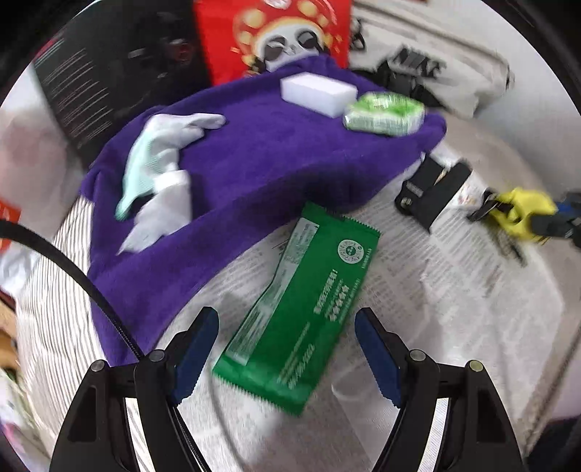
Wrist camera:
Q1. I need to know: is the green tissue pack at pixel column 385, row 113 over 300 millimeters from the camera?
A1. No.

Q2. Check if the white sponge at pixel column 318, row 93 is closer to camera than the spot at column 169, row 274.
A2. No.

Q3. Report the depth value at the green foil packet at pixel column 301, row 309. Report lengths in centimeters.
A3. 12.5 centimeters.

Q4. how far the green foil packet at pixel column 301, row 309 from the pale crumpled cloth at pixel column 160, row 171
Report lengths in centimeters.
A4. 15.8 centimeters.

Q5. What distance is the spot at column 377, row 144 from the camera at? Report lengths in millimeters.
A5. 142 millimeters.

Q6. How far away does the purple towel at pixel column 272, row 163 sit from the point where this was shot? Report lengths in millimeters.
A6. 180 millimeters.

